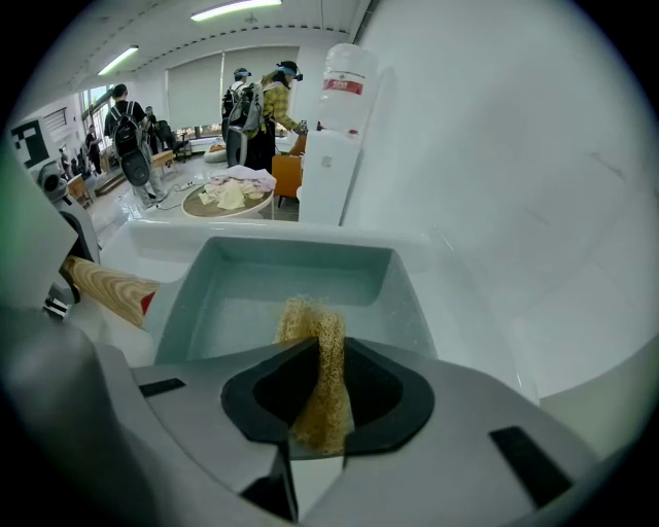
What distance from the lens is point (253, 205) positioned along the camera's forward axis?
0.81m

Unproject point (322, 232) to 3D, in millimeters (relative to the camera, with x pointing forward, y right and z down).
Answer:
(195, -9, -37)

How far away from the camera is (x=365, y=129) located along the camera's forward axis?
0.70 metres

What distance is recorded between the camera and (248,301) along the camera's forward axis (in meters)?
0.14

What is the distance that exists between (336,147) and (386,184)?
45.8cm

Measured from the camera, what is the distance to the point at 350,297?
0.16m

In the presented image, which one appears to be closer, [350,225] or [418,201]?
[418,201]

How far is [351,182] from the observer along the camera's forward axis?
0.87 metres

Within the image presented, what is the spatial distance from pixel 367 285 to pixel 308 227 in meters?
0.10

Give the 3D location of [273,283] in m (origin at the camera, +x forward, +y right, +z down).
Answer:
(0.158, -0.060, 0.023)

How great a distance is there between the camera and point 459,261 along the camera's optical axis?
18.3cm

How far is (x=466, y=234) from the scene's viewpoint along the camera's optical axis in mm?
185

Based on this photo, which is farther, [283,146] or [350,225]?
[283,146]

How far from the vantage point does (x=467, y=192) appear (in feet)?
0.59

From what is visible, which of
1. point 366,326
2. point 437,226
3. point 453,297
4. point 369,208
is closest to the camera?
point 366,326

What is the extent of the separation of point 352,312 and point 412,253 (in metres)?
0.12

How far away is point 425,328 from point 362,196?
2.323 feet

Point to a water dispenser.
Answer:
[327,155]
